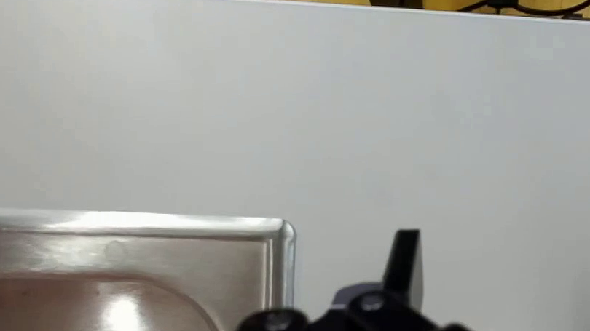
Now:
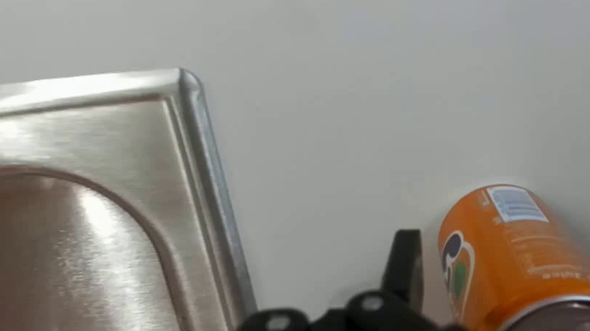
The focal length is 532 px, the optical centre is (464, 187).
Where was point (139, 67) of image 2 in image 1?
[253, 215]
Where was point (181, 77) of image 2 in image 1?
[282, 226]
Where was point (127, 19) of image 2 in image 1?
[256, 179]
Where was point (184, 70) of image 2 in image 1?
[286, 221]
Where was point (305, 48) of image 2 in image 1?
[381, 218]
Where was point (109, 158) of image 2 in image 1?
[210, 281]
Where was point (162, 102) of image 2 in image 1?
[263, 243]
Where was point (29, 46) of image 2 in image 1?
[180, 189]
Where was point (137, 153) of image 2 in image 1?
[232, 280]
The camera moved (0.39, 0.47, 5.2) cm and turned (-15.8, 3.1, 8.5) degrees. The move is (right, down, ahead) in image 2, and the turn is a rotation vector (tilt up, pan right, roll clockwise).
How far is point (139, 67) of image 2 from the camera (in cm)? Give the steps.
Match in image 1: (253, 215)
Lens distortion: small
Corrected for the turn = (253, 215) rotated by (15.8, -3.1, -8.5) degrees = (211, 101)
Disparity in x = 211 - 139 = 72 px
Pixels from centre = 211 - 464 = -253 px
Depth = (focal length * move right - pixels from centre * move ahead) / disparity = (532 * 0.39 - (-253) * 5.2) / 72 = (207.48 - (-1315.6)) / 72 = 1523.08 / 72 = 21.2 cm
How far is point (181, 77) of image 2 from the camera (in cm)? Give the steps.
Match in image 1: (282, 226)
Lens distortion: small
Corrected for the turn = (282, 226) rotated by (15.8, -3.1, -8.5) degrees = (244, 107)
Disparity in x = 244 - 181 = 63 px
Pixels from centre = 244 - 464 = -220 px
Depth = (focal length * move right - pixels from centre * move ahead) / disparity = (532 * 0.39 - (-220) * 5.2) / 63 = (207.48 - (-1144)) / 63 = 1351.48 / 63 = 21.5 cm
